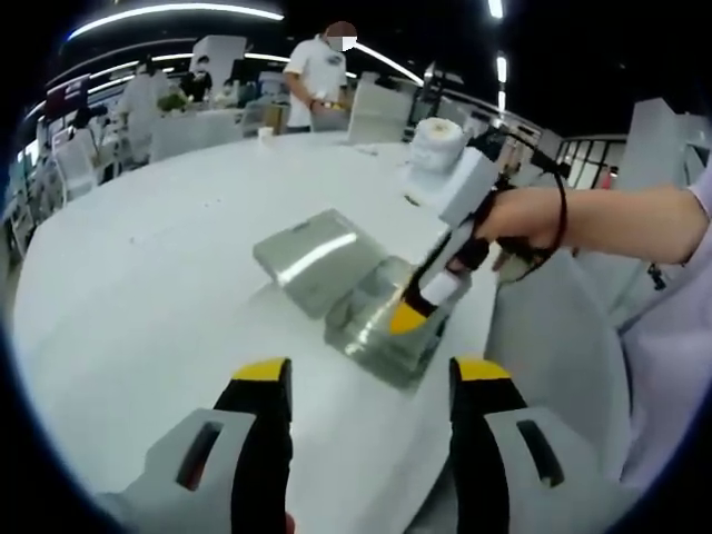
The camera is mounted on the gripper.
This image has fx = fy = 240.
the white roll near (436, 145) z-depth (m): 0.15
the spot at pixel (433, 423) distance to camera (m): 0.21
lens-to-spot at pixel (557, 229) distance (m): 0.14
camera depth of the spot at pixel (494, 257) (m): 0.53
the white roll near (436, 145) distance from the spot at pixel (433, 423) (m): 0.27
the spot at pixel (220, 317) z-depth (m): 0.25
